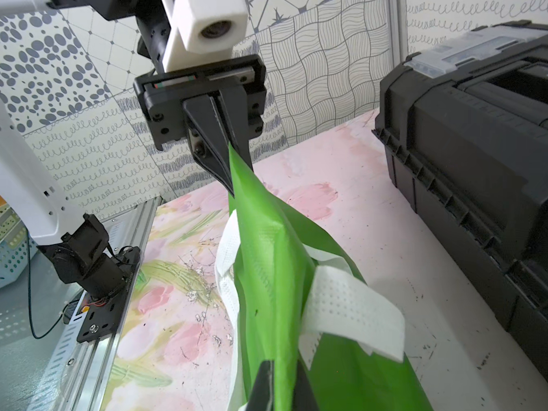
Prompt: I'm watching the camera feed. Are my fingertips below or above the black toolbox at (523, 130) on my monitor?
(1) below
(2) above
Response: 1

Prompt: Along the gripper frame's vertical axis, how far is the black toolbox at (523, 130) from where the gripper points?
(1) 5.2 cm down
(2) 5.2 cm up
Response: 2

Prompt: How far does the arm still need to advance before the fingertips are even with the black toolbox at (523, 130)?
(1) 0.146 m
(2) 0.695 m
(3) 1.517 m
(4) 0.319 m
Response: 1

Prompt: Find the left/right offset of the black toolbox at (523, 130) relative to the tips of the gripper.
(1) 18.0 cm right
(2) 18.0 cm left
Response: 1

